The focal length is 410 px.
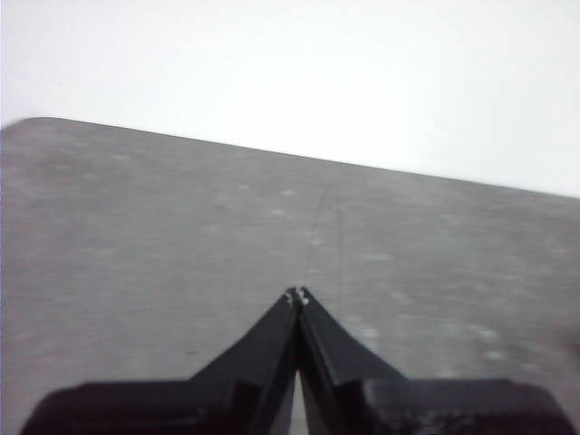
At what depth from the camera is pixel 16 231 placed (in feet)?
1.311

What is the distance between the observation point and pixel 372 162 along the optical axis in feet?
2.691

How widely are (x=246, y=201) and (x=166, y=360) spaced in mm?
296

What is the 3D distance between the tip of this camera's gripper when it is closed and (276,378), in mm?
42

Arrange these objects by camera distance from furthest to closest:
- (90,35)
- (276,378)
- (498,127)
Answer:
(498,127), (90,35), (276,378)

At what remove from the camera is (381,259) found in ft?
1.611

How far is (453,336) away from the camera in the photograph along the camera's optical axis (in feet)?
1.257

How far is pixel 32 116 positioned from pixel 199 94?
29.5cm

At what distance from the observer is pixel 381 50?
28.17 inches

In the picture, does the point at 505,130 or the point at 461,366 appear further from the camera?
the point at 505,130

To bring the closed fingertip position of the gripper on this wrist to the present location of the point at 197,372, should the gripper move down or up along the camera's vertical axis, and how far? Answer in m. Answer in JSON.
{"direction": "down", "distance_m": 0.081}

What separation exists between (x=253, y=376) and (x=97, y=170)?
0.553 meters

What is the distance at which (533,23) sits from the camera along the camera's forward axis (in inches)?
27.93

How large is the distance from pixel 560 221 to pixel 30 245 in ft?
2.637

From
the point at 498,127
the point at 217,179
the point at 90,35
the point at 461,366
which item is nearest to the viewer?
the point at 461,366

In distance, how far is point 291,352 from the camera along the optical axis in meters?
0.111

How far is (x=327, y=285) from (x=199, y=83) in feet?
1.550

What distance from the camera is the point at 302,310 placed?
0.113 m

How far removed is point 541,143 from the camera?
825mm

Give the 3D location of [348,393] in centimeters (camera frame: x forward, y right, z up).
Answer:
(6.4, 0.8, -2.7)

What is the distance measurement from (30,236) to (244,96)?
1.453 feet

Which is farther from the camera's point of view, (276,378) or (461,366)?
(461,366)

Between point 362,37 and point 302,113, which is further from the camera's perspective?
point 302,113

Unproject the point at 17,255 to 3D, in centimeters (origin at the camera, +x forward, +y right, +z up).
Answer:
(36.8, -24.9, -3.3)

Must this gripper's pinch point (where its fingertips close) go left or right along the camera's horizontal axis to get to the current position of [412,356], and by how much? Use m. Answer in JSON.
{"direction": "right", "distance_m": 0.097}

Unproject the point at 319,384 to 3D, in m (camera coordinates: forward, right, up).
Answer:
(0.087, 0.005, -0.035)

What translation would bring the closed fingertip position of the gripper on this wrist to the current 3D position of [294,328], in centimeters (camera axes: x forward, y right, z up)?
(-2.1, 0.0, -0.3)
